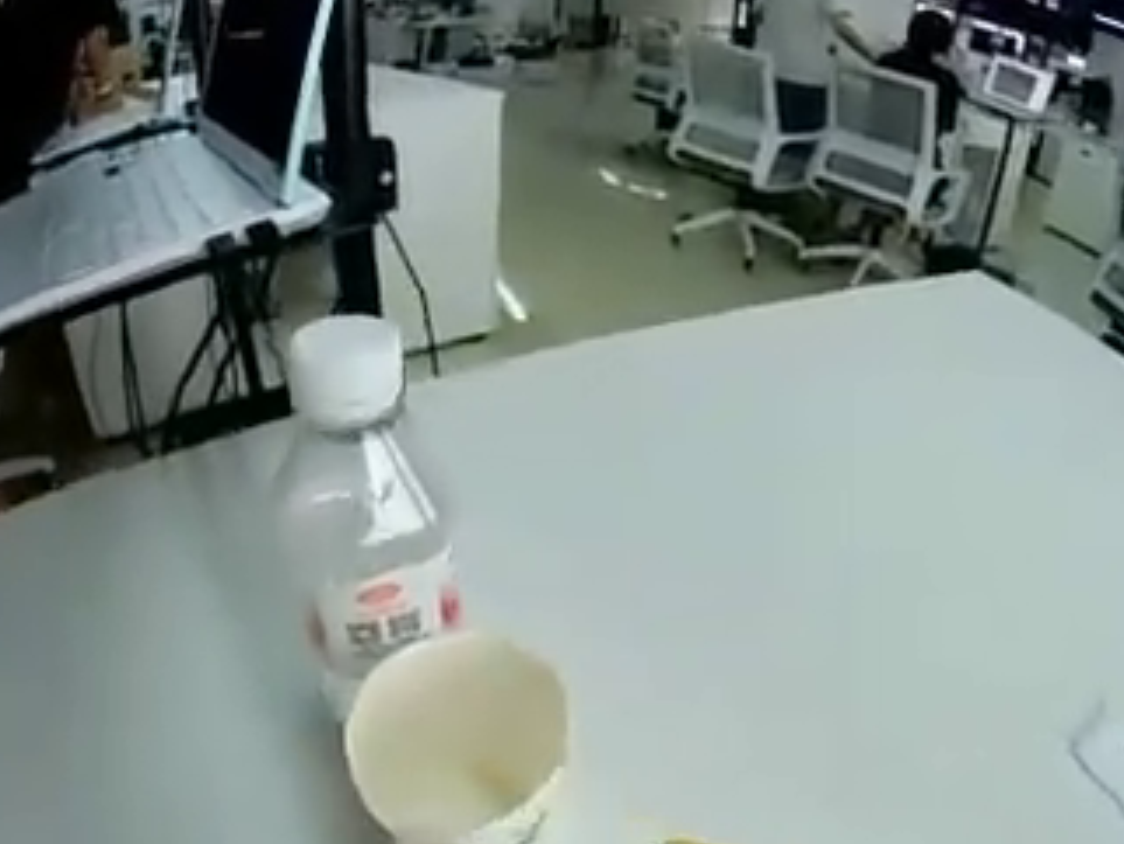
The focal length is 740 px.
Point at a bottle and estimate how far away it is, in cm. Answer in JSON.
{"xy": [355, 499], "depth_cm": 20.6}
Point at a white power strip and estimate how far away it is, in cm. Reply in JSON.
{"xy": [1118, 754], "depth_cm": 27.8}
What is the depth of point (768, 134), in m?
2.389
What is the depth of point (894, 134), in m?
2.171
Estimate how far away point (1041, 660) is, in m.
0.330
